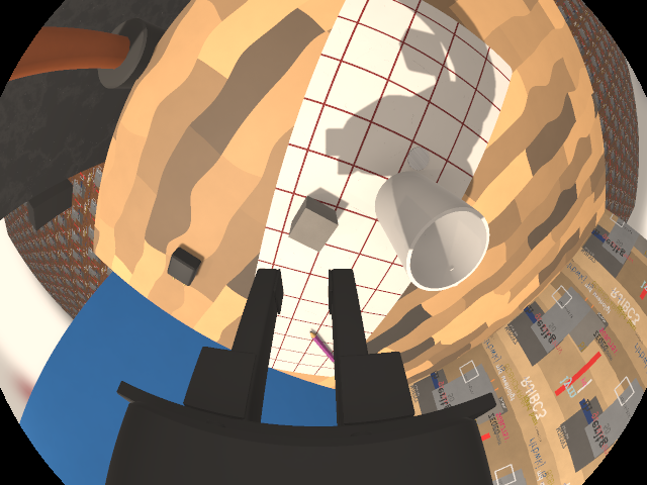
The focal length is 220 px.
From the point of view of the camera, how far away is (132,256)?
259 millimetres

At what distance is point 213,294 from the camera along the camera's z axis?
29.8 cm

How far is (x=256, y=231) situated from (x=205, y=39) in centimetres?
22.6

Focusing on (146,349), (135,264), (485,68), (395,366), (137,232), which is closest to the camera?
(395,366)

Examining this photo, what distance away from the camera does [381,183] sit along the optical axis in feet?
0.72

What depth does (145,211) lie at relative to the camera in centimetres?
22.4

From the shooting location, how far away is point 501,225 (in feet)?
0.82

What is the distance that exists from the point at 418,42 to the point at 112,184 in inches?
16.00

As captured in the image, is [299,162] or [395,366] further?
[299,162]

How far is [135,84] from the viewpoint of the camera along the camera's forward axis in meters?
0.14

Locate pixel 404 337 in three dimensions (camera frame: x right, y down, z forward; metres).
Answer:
(0.153, 0.179, 0.369)

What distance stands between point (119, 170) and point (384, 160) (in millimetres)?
330

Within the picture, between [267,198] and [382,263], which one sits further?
[382,263]

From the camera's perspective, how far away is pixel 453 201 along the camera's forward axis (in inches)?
5.35

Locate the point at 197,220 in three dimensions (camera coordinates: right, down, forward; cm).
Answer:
(-15.1, -2.6, 23.5)

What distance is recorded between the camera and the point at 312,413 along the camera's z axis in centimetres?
56.8

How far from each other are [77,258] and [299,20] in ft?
8.96
